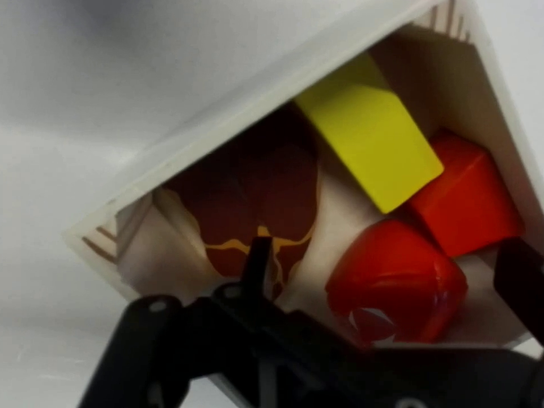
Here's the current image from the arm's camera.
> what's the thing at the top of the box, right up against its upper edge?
a yellow block
> please estimate depth for the red block located at (x=469, y=198)
In cm, please. Answer in JSON.
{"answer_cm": 15.1}
> ok so the yellow block located at (x=370, y=136) and the spot at pixel (x=347, y=359), which one is further away from the camera in this shot
Answer in JSON.
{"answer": "yellow block located at (x=370, y=136)"}
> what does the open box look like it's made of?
wood or cardboard
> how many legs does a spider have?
eight
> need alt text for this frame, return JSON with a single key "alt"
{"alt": "Wrist camera view of a pale open box holding red and yellow objects, with black gripper parts in front"}
> What depth would a depth sensor at the camera report for the spot at pixel (x=328, y=136), in cm? Answer in JSON.
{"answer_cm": 14.6}
> Figure out whether the spot at pixel (x=531, y=223) or the spot at pixel (x=124, y=128) is nearer the camera. Answer in JSON.
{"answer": "spot at pixel (x=531, y=223)"}
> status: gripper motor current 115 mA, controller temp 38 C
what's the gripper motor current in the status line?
115 mA
